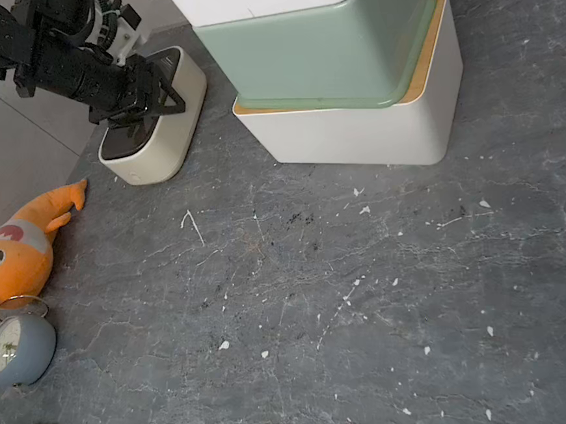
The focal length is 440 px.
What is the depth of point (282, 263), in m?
0.47
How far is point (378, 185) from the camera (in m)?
0.45
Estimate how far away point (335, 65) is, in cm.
35.3
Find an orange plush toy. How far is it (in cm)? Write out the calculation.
Location: (11, 265)
Endpoints: (8, 221), (51, 268)
Apparent size = √((51 − 8)² + (268 − 221)²) = 64 px
Actual size ≈ 9.0 cm
Depth = focal length × actual size ÷ apparent size = 440 × 9.0 ÷ 64 = 61.9 cm
